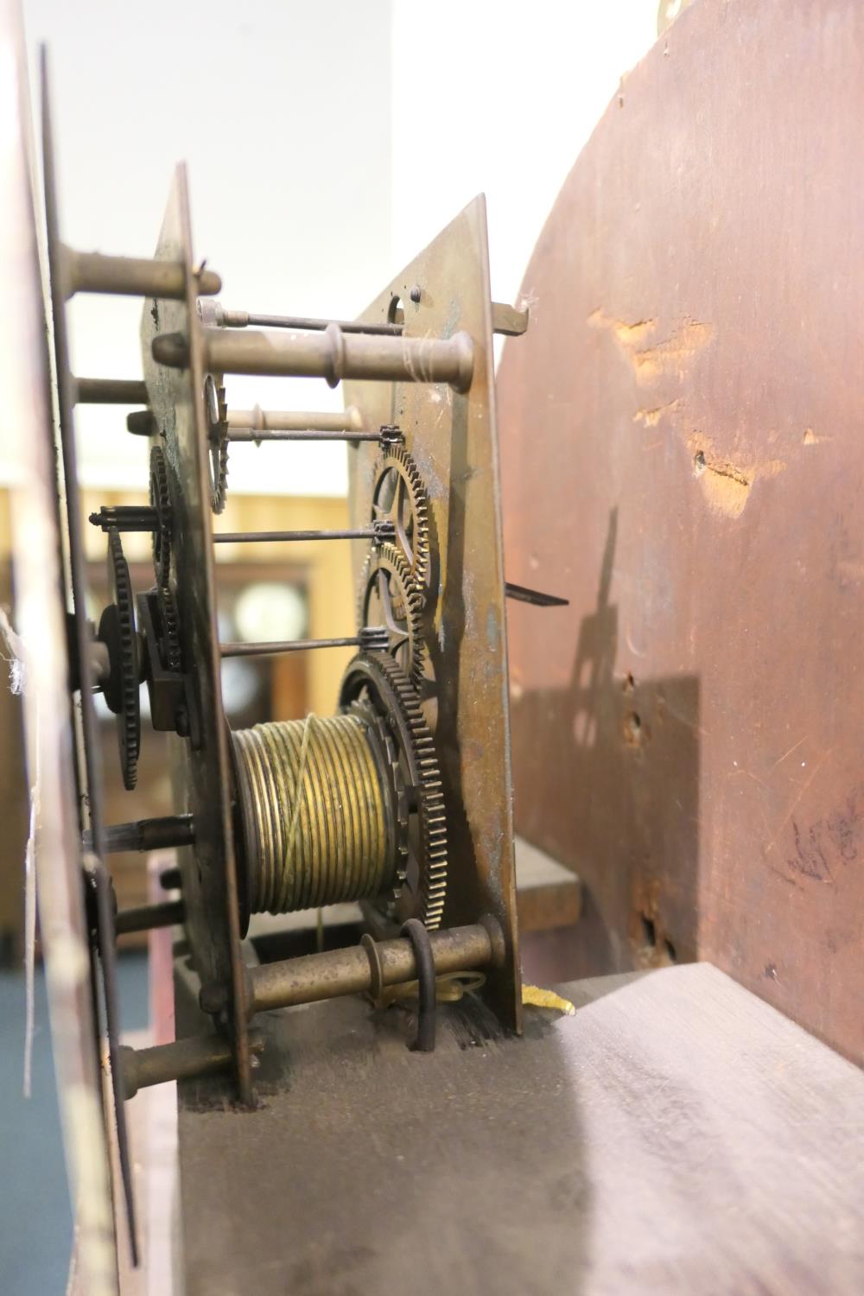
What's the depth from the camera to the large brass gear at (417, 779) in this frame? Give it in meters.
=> 0.218 m from the camera.
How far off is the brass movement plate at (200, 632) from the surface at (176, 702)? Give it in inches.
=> 0.8 in
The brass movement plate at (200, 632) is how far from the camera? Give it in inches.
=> Somewhere near 7.5 in.
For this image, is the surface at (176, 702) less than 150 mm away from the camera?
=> No
